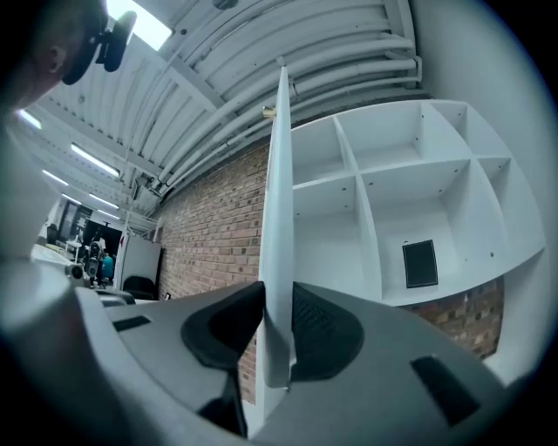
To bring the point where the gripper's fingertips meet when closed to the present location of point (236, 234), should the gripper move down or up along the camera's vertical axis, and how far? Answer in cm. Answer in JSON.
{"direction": "down", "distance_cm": 5.1}

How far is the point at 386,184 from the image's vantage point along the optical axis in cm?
32.6

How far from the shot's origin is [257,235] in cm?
79.8

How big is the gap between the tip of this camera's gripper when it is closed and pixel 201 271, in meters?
1.129

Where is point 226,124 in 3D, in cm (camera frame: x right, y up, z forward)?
(-55.7, 100.6, 115.3)

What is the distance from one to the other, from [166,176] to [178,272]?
1524 mm

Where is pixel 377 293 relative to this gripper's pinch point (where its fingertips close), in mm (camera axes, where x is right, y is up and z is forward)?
(201, -92, 99)

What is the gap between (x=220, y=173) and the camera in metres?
1.353

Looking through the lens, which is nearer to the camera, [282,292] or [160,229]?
[282,292]

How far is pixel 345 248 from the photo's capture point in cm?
46.5

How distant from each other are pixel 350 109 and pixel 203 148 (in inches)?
57.71

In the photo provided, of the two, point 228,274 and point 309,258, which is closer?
point 309,258

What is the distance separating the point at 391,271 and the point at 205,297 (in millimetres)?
557

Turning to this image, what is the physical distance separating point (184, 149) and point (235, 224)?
116.1 cm

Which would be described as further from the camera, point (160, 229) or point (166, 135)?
point (160, 229)

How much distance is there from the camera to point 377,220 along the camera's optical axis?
17.75 inches

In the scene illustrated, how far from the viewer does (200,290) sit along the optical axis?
0.907 metres

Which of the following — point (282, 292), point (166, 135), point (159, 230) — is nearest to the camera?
point (282, 292)

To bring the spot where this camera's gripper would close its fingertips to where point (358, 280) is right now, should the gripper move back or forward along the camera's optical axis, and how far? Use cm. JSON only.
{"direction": "forward", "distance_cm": 29.9}

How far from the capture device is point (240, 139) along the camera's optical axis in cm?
118.9

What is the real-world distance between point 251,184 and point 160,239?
2105 millimetres

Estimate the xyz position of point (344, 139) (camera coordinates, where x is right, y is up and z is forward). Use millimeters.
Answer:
(210, 257, 360)

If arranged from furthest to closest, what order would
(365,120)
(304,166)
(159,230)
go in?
(159,230)
(304,166)
(365,120)

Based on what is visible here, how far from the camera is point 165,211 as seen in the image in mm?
2173

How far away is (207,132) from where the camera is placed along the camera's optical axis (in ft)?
4.501

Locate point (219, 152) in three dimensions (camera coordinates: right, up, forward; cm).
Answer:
(-67.5, 76.3, 131.5)

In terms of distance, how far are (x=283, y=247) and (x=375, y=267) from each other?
0.791ft
